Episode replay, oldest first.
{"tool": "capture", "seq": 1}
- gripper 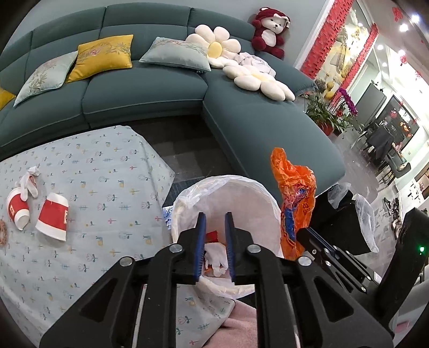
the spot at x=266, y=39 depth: 121 centimetres.
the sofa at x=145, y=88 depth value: 70 centimetres.
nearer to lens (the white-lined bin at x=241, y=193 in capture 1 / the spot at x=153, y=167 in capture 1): The white-lined bin at x=241, y=193 in capture 1.
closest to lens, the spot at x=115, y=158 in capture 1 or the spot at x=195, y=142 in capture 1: The spot at x=115, y=158 in capture 1.
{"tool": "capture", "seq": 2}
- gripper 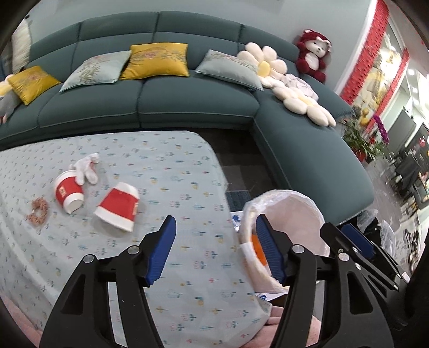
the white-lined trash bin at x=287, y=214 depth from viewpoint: 45 centimetres.
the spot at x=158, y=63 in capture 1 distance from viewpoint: 76 centimetres.
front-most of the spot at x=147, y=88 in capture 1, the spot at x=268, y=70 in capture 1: The spot at x=147, y=88 in capture 1.
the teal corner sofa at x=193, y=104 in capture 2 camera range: 81 centimetres.
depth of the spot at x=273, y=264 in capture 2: 8 centimetres.
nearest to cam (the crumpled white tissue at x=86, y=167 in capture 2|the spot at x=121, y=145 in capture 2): The crumpled white tissue at x=86, y=167 in capture 2.
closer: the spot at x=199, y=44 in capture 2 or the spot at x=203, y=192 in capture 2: The spot at x=203, y=192 in capture 2.
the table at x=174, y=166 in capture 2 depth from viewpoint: 41 centimetres.
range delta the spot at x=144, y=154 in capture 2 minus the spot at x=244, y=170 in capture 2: -67 centimetres.
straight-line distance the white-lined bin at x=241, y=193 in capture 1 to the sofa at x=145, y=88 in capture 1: 70 centimetres.
